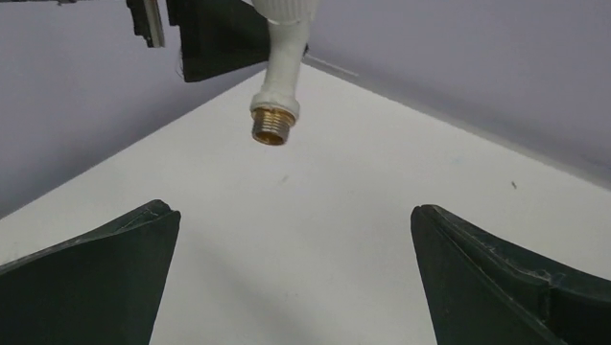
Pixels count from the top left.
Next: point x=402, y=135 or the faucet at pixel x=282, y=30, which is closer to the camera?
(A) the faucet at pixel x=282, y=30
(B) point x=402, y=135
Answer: (A)
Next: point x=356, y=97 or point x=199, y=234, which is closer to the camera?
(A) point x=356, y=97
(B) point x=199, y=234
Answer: (B)
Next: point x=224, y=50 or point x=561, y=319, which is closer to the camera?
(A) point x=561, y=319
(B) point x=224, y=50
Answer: (A)
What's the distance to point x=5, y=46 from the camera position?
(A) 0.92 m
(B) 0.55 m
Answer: (B)
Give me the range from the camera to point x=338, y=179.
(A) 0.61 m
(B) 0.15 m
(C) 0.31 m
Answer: (A)
